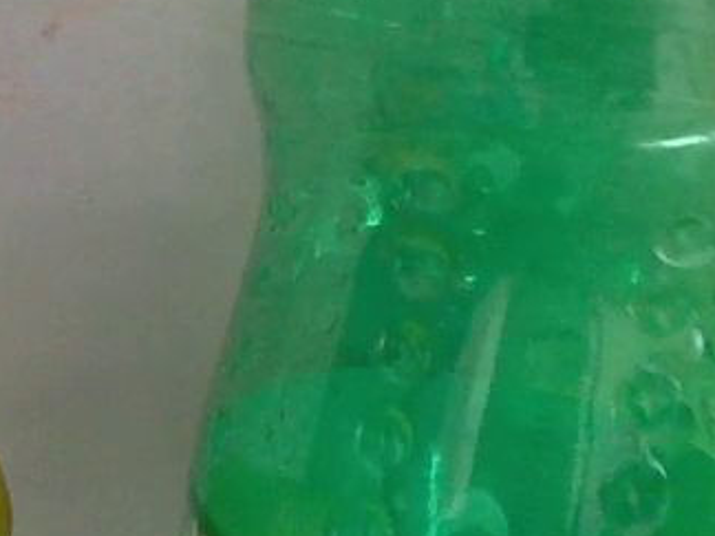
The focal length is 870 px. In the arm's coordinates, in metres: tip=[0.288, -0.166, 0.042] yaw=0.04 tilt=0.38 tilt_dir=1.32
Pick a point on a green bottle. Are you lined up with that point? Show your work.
Green bottle: pixel (579, 272)
Spot straight below the gripper: (417, 482)
Error right in the picture ≈ 0.013 m
Error up in the picture ≈ 0.026 m
Picture right, in the arm's axes = (cos(yaw), sin(yaw)) = (cos(0.04), sin(0.04)) = (0.999, 0.040)
Picture up, in the arm's axes = (-sin(yaw), cos(yaw)) = (-0.040, 0.999)
Move = error right × picture right + error up × picture up = 0.013 × (0.999, 0.040) + 0.026 × (-0.040, 0.999) = (0.012, 0.026) m
Target = tip + move = (0.288, -0.166) + (0.012, 0.026) = (0.300, -0.140) m
Distance to move = √(0.012² + 0.026²) = 0.029 m
Lined up (within 0.02 m)? 0.029 ≥ 0.02, so no
